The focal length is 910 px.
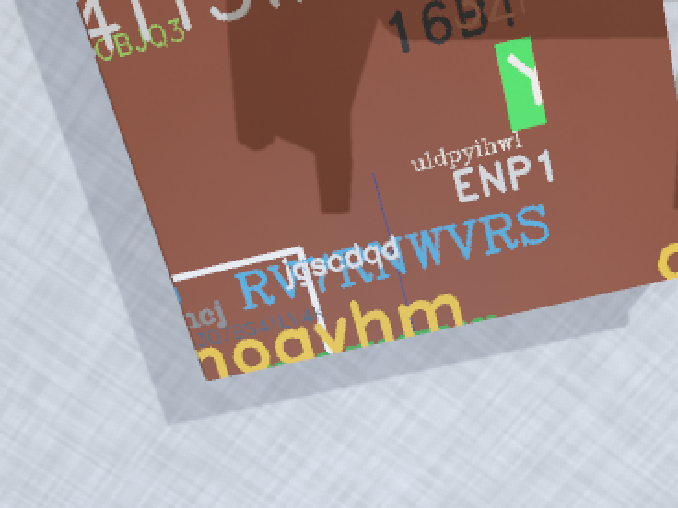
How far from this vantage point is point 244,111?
0.23 metres

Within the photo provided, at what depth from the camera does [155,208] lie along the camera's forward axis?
0.777 feet

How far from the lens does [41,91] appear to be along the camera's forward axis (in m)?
0.25

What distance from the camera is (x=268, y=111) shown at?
228 mm

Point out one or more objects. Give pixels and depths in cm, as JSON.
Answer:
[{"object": "book", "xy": [384, 102], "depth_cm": 22.4}]

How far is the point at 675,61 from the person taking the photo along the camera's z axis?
0.23 meters

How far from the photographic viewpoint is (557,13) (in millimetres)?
215

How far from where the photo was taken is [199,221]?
23.6 cm
